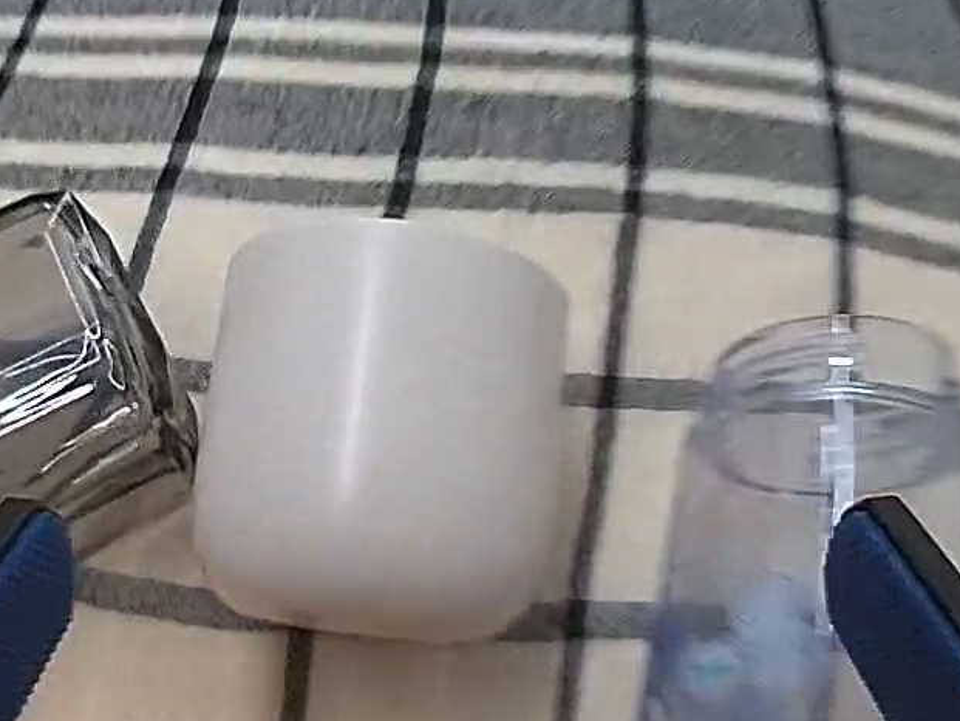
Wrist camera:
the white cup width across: 62 millimeters
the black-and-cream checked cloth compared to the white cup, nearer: the white cup
